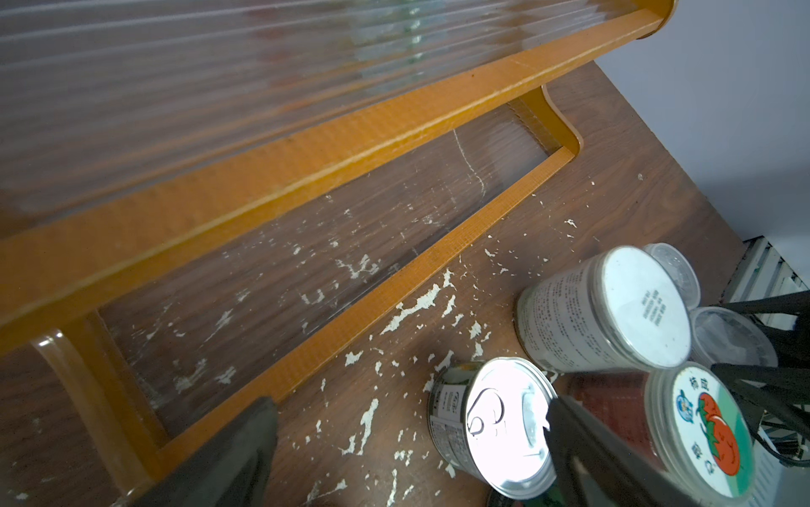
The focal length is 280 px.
Q1. The white-lidded jar @ <603, 317> is how far from the camera? Reply in plain English.
A1. Around 0.197 m.

Q2. Using depth, how far is the white-lidded jar @ <603, 317> from the lid @ <665, 252>? Reply in plain English.
A2. Somewhere around 0.173 m.

Q3. the depth at the lid @ <665, 252>? Reply in plain English.
A3. 0.298 m.

Q4. Can the hand, opened 0.18 m, get around the white-lidded jar @ <603, 317>? Write 1 for yes and 0 for no.
A4. 1

